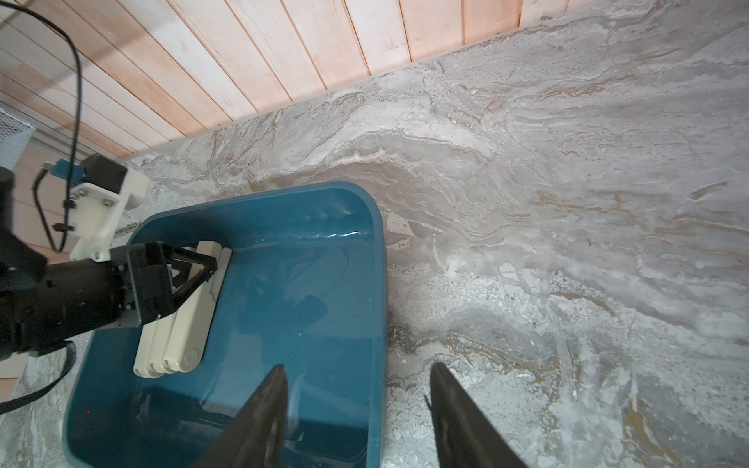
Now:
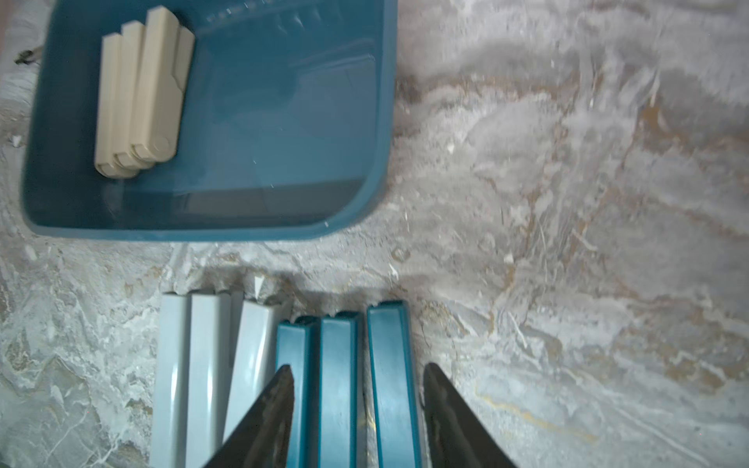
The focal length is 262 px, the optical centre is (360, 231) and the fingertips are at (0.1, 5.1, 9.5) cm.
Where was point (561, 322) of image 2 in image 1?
out of view
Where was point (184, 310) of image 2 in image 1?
out of view
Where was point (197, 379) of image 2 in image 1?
out of view
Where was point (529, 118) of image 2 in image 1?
[516, 396]
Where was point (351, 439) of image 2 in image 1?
out of view
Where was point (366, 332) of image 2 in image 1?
out of view
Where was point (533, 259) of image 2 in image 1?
out of view
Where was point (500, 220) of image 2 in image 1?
out of view
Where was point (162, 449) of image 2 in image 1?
out of view
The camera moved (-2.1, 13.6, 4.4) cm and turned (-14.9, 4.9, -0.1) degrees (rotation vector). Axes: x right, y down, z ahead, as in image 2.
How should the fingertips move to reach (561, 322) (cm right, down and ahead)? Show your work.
Same point in image 1: out of view, so can't triangulate
Depth by eye ≈ 17.1 cm
Right of the camera ≈ 13.2 cm
Down from the camera ≈ 5.6 cm
Offset = (right, down, depth) − fingertips = (13.2, 5.6, 17.1) − (0.1, 5.1, 9.5) = (13.1, 0.5, 7.6) cm
Between the fingers? no
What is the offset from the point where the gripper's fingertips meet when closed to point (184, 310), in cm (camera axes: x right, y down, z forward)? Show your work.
Same point in image 1: out of view, so can't triangulate
Depth by eye ≈ 21.7 cm
Right of the camera ≈ -14.6 cm
Down from the camera ≈ 6.2 cm
Offset = (right, down, depth) − fingertips = (-14.6, 6.2, 21.7) − (0.1, 5.1, 9.5) = (-14.7, 1.1, 12.2) cm
Between the fingers? no
